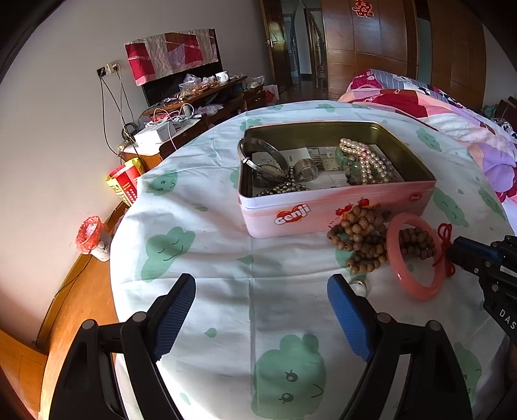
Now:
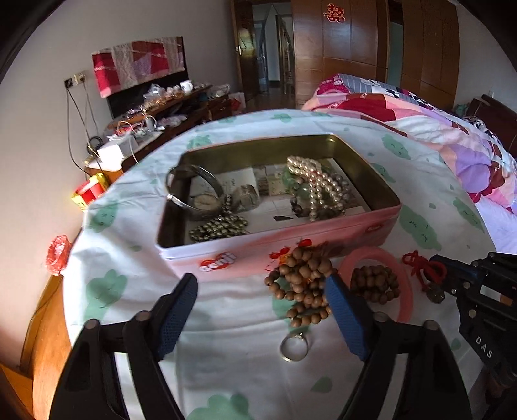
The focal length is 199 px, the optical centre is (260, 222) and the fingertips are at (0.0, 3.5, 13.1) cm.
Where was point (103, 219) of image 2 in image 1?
[162, 186]
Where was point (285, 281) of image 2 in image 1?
[345, 235]
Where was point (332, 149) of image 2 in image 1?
[375, 136]
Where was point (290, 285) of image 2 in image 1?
[350, 237]
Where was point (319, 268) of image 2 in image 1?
[374, 222]
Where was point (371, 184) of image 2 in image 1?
[410, 166]
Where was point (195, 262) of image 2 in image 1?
[273, 213]
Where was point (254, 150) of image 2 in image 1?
[307, 132]
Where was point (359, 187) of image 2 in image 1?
[399, 169]
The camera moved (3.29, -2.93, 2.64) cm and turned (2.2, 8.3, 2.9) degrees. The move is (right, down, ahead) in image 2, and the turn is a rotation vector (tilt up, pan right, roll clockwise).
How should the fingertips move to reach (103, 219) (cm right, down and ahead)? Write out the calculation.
In image 1: (162, 186)
Lens distortion: too large to triangulate
Estimated depth ≈ 19.6 cm
Right of the camera ≈ -20.0 cm
Down from the camera ≈ -0.4 cm
Offset = (right, down, depth) - fingertips = (-20.0, -0.4, 19.6) - (0.0, 3.5, 13.1) = (-20.0, -3.9, 6.5) cm
Between the fingers? no
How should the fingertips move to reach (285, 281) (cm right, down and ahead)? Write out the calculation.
In image 1: (345, 235)
Lens distortion: small
Corrected for the turn = (345, 235) rotated by (-2.2, -8.3, -2.9) degrees = (314, 238)
Disparity in y = 238 - 281 = -43 px
Pixels from centre = 238 - 222 = 16 px
Depth = (focal length · move down - pixels from centre · move ahead) / disparity = (199 · (-2.93) - 16 · 2.64) / (-43) = (-583.07 - 42.24) / (-43) = -625.31 / (-43) = 14.5 cm
Right of the camera ≈ 1.9 cm
Down from the camera ≈ 4.5 cm
Offset = (right, down, depth) - fingertips = (1.9, 4.5, 14.5) - (0.0, 3.5, 13.1) = (1.9, 1.0, 1.4) cm
Between the fingers? maybe
